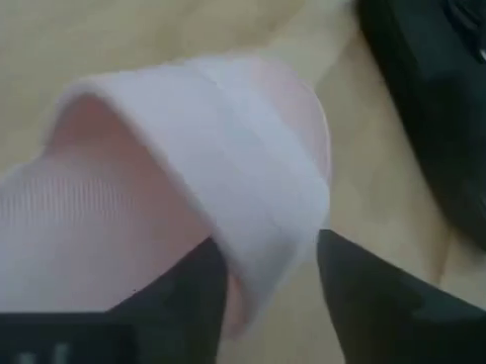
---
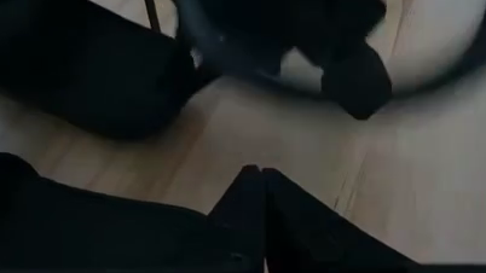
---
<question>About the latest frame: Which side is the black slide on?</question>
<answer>left</answer>
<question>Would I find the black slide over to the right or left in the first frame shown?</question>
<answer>right</answer>
